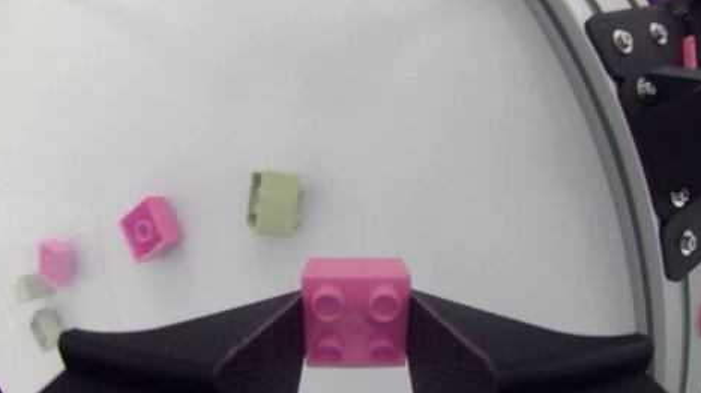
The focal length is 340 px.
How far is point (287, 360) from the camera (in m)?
0.079
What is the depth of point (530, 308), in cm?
18.0
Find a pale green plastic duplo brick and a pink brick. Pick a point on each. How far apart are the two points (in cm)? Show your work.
Pale green plastic duplo brick: pixel (276, 186), depth: about 16.2 cm
Pink brick: pixel (150, 227), depth: about 18.2 cm
Offset across the image: about 9.0 cm
Depth offset = 18.2 - 16.2 = 2.0 cm
Straight-line distance = sqrt(offset across the image^2 + depth offset^2) = sqrt(9.0^2 + 2.0^2) = 9.2 cm
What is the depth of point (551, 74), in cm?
17.6
